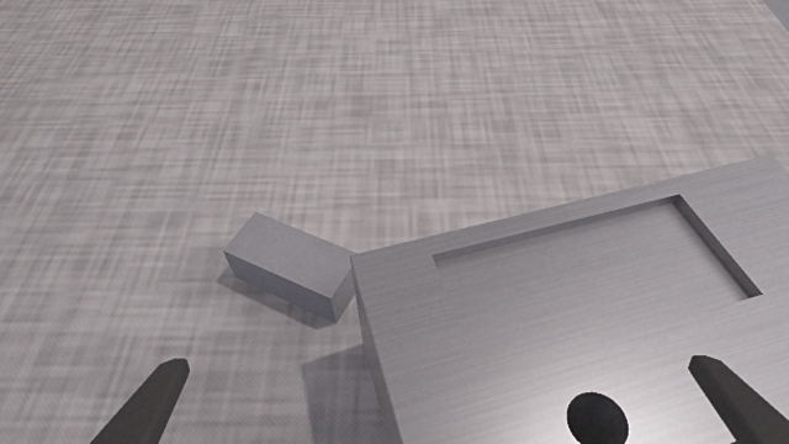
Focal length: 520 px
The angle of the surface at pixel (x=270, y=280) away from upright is 0 deg.
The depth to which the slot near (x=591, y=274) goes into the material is 5 mm.
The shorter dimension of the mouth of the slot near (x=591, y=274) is 47 mm.
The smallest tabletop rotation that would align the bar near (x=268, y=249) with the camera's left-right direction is 27 deg.
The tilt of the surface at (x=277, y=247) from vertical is 90 deg.
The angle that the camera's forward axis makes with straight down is 38 deg.
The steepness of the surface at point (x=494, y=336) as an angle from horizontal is 0 deg.
